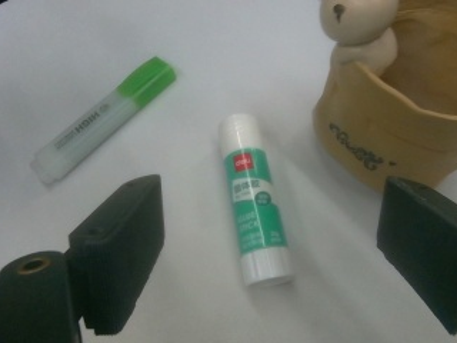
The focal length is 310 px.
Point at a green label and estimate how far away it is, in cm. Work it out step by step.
Position in the image: (259, 223)
Edge pixels: (234, 203), (273, 195)
Size in the image = sqrt((273 - 234)^2 + (203 - 195)^2) = 40 px
Physical size ≈ 2.1 cm
Distance from the camera = focal length * physical size / size in the image = 310 * 2.1 / 40 = 16.3 cm
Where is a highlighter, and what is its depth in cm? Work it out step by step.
Position in the image: (67, 150)
Edge pixels: (37, 175), (167, 66)
Size in the image = sqrt((167 - 37)^2 + (175 - 66)^2) = 170 px
Physical size ≈ 11.9 cm
Distance from the camera = focal length * physical size / size in the image = 310 * 11.9 / 170 = 21.7 cm
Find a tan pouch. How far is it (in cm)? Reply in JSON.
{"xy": [407, 123], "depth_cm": 11.8}
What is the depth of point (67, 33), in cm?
29.4
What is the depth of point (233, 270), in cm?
17.1
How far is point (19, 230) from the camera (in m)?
0.204
